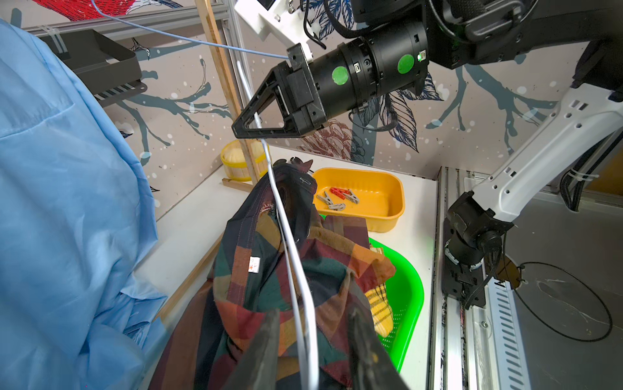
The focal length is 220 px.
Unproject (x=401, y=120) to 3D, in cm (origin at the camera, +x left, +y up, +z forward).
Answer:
(-28.6, 20.6, 68.2)

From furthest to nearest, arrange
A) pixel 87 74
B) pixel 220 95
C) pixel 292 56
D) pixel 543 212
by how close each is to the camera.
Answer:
pixel 220 95, pixel 543 212, pixel 87 74, pixel 292 56

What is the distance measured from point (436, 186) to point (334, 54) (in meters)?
0.582

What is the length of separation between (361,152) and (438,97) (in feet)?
0.942

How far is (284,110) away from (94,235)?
350 millimetres

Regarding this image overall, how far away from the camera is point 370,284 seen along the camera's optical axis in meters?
0.345

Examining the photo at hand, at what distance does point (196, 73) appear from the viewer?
70.4 centimetres

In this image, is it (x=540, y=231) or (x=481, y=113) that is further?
(x=481, y=113)

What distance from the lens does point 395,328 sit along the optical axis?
323 millimetres

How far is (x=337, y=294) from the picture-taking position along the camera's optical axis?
0.304 m

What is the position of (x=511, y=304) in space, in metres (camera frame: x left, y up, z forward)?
(-0.374, -0.197, 0.406)

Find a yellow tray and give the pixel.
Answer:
[381, 216]

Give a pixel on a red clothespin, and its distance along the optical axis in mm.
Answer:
(338, 192), 641 mm

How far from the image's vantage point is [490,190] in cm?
37.2

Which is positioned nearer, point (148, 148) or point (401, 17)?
point (401, 17)

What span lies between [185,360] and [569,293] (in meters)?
0.657

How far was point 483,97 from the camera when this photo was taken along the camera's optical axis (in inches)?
22.10

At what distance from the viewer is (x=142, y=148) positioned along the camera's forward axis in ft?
1.994

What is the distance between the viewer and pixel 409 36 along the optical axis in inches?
7.41
